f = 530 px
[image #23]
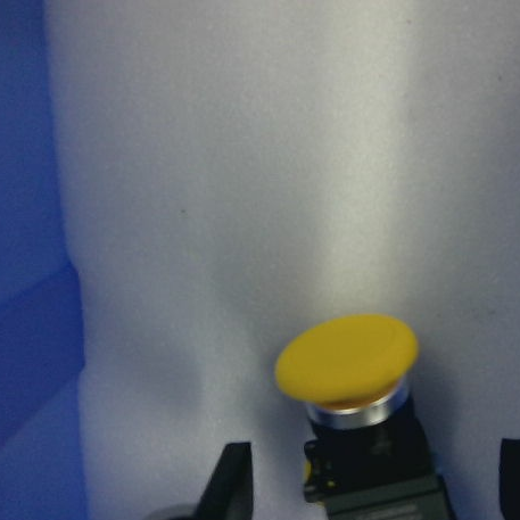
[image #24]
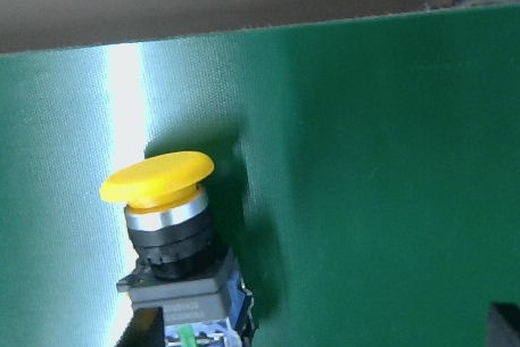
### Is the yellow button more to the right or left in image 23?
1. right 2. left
1

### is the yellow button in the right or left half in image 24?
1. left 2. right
1

